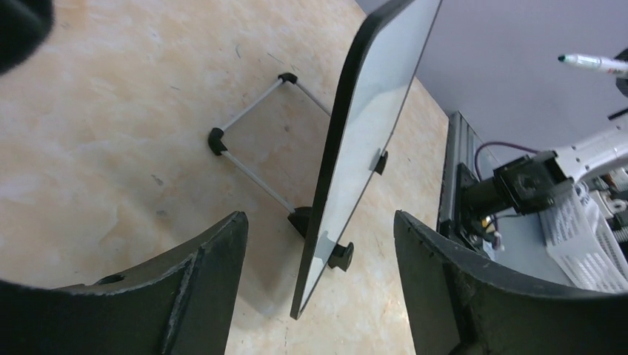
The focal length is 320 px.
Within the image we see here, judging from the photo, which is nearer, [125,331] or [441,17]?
[125,331]

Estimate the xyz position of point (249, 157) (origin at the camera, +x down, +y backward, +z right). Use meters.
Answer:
(-0.018, -0.300, -0.065)

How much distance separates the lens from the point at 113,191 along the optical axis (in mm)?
210

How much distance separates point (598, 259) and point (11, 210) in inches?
40.80

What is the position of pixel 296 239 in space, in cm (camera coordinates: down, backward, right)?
(5.7, -29.6, -2.1)

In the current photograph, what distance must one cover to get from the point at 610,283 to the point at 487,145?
45.4 centimetres

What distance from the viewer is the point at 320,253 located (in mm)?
194

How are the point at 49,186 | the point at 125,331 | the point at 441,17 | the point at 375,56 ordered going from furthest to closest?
1. the point at 441,17
2. the point at 49,186
3. the point at 375,56
4. the point at 125,331

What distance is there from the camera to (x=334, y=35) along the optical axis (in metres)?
0.53

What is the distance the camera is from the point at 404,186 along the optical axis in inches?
18.53

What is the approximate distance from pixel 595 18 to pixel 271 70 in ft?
2.14

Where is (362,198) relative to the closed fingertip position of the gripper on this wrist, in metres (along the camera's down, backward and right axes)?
(0.006, -0.240, 0.052)

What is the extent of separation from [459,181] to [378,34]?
0.54m

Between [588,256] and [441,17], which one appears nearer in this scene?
[441,17]

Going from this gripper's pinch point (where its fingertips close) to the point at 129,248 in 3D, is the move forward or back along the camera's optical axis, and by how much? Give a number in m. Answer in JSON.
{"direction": "forward", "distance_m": 0.054}

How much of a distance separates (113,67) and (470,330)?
28.8 cm

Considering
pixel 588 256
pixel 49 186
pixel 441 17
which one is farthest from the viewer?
pixel 588 256

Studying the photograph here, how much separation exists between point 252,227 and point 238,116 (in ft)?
0.36

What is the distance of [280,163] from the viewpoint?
12.71 inches

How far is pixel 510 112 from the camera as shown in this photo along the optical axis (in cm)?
76.3

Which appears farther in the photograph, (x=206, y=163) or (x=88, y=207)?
(x=206, y=163)

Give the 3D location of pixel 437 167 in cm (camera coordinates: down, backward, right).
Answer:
(-1.8, -57.9, 21.4)

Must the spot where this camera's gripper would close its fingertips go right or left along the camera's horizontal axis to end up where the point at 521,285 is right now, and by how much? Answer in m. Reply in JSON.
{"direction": "right", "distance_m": 0.044}

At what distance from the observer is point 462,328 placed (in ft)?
0.25

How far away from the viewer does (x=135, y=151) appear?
23.1 cm

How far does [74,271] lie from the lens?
0.18 m

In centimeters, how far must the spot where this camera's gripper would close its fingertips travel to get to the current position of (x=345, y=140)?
4.2
